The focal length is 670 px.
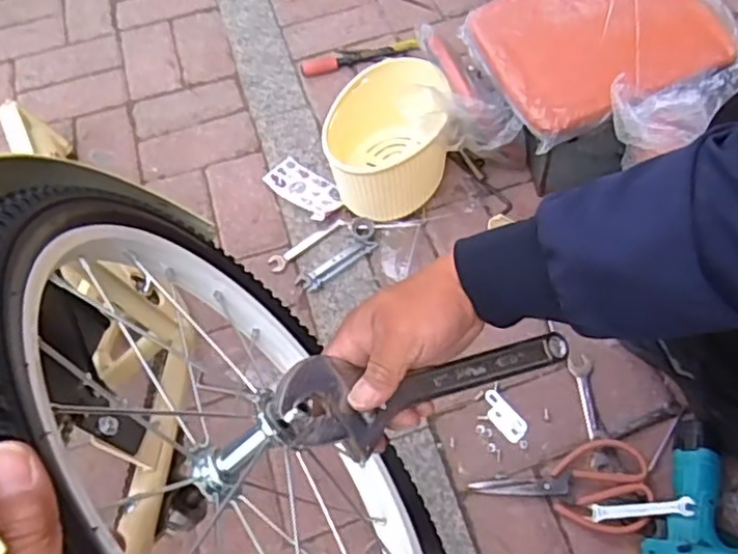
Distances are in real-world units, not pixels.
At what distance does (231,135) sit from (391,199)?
0.344 meters

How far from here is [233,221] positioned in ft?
3.374

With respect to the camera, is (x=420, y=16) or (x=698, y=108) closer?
(x=698, y=108)

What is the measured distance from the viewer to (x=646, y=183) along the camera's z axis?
1.311 ft

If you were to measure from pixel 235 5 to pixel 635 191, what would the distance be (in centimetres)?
109.3

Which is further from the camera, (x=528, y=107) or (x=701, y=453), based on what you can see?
(x=528, y=107)

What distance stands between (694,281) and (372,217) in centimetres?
63.4

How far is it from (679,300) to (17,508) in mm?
350

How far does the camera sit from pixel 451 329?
17.42 inches

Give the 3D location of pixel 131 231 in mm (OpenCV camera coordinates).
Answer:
(-177, -36, 505)

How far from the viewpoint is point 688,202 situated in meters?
0.381

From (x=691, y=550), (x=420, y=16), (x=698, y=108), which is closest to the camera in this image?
(x=691, y=550)

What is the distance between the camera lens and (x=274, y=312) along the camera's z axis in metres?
0.638

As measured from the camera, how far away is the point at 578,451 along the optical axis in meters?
0.805

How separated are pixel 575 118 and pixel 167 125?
2.263 feet

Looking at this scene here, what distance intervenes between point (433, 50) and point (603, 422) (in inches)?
22.34

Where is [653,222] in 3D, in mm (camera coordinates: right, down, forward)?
(169, -34, 388)

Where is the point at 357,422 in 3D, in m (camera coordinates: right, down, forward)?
(-0.006, 0.096, 0.459)

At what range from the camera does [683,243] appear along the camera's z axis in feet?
1.257

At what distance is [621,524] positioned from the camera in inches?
29.74

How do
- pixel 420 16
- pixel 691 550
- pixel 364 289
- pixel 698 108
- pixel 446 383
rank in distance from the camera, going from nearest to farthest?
1. pixel 446 383
2. pixel 691 550
3. pixel 698 108
4. pixel 364 289
5. pixel 420 16

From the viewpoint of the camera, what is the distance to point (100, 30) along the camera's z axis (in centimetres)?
126.5

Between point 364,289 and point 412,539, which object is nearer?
point 412,539
